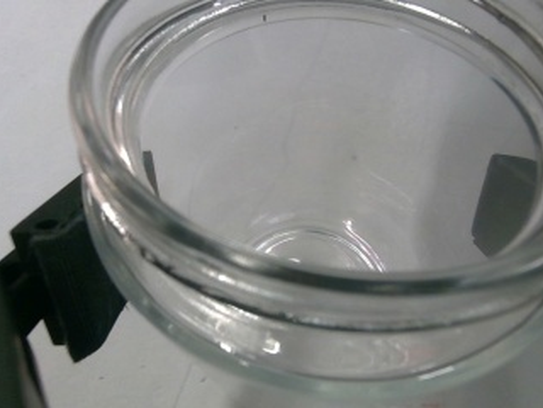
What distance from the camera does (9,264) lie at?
7.5 cm

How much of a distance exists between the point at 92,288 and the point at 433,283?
6.7cm

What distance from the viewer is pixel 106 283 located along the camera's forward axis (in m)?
0.081

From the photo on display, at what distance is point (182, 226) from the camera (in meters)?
0.068

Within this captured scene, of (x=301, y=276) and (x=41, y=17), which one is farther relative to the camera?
(x=41, y=17)

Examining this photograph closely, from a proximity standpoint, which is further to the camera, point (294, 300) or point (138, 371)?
point (138, 371)

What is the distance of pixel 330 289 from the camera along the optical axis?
0.200ft

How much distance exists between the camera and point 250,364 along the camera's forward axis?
6.8cm

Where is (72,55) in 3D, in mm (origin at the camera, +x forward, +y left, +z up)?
(294, 154, 115)

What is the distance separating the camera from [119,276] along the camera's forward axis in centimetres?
7.5

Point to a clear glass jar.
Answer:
[190, 247]

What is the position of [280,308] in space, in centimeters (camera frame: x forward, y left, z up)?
(6.2, -0.2, -1.8)

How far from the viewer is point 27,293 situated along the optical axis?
0.242ft

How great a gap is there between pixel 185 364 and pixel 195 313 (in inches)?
4.89

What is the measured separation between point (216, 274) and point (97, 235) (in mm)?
28

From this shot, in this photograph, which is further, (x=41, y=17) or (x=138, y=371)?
(x=41, y=17)

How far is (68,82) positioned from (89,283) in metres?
0.252

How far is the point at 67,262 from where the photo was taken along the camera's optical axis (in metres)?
0.073
